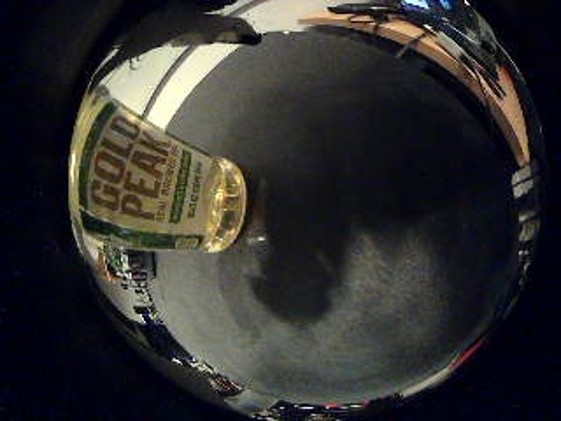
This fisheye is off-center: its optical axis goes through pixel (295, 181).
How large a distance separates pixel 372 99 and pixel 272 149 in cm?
9.2

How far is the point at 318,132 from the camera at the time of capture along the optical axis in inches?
3.82

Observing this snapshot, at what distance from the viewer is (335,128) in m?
0.093

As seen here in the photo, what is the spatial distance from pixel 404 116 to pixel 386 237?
0.085 m

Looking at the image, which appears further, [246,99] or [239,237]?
[246,99]

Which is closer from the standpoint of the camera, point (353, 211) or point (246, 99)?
point (353, 211)

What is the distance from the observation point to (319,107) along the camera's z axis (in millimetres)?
104

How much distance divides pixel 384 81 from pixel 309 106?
76 millimetres

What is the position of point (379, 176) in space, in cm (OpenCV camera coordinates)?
(4.5, -0.2, 7.3)

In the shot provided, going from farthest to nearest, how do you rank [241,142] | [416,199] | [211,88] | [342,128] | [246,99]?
[211,88] → [246,99] → [241,142] → [342,128] → [416,199]

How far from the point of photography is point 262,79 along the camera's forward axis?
0.492ft

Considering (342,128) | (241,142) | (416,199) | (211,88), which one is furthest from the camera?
(211,88)

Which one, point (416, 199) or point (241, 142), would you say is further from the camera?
point (241, 142)

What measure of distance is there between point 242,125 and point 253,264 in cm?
13.2

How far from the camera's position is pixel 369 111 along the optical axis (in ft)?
0.289

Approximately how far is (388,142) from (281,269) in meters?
0.108

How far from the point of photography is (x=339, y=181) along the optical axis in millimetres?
81

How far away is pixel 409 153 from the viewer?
70 mm

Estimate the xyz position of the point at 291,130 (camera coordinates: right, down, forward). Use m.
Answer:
(-0.010, -0.040, 0.106)

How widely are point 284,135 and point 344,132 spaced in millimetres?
47

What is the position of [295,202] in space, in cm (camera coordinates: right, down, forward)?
(-0.5, 1.5, 8.6)

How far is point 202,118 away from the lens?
0.582ft

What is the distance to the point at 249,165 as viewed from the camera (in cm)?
10.9
